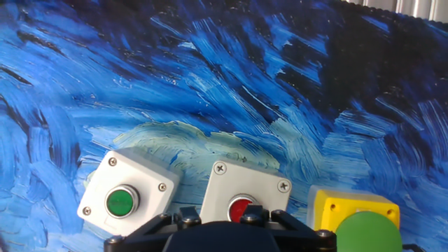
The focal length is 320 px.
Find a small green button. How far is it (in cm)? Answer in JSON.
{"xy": [120, 200], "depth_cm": 27.8}
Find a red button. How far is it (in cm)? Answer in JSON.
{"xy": [235, 211], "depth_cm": 26.6}
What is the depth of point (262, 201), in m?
0.28
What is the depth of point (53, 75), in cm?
36.4
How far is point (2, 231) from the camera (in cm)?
36.2
